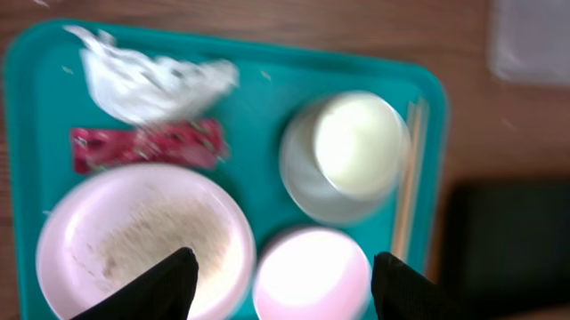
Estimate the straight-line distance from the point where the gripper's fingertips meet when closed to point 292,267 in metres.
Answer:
0.242

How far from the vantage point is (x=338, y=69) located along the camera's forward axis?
29.9 centimetres

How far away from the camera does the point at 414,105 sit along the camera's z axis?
0.329 metres

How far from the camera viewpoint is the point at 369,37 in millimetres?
307

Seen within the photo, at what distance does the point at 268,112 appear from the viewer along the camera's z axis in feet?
0.961

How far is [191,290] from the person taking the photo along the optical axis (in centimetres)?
9.3

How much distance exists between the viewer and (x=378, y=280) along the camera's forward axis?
0.298 ft

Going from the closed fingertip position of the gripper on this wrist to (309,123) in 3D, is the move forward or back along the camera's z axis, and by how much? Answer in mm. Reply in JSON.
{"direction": "forward", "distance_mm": 146}

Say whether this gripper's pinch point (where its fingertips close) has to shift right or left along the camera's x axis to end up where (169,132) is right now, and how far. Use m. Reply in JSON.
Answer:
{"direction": "left", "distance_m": 0.099}

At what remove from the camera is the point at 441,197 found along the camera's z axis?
36.4 centimetres

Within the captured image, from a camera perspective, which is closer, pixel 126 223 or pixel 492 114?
pixel 126 223

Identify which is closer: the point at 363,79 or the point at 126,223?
the point at 126,223

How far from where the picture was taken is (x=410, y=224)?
35.3 cm

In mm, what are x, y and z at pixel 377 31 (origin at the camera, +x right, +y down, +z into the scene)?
(98, -139, 308)

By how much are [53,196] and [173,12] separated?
19.8cm

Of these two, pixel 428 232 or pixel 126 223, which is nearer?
pixel 126 223

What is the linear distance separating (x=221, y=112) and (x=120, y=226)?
0.470 feet

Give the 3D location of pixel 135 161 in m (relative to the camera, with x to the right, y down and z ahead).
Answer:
(-0.132, 0.000, 0.253)

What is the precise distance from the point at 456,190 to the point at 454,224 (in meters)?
0.043

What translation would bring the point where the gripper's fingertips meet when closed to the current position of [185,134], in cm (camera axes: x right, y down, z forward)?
(-8.6, -5.6, 15.5)

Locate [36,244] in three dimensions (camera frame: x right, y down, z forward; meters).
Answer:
(-0.223, 0.074, 0.256)

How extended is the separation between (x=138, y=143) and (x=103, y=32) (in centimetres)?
9.3

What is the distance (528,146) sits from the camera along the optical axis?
385 mm

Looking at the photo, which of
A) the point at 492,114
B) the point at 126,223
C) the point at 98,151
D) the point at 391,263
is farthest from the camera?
the point at 492,114

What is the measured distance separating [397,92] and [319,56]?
4.07 inches

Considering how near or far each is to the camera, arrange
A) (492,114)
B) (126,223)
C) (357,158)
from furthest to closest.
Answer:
(492,114) > (126,223) > (357,158)

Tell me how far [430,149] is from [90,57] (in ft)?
1.144
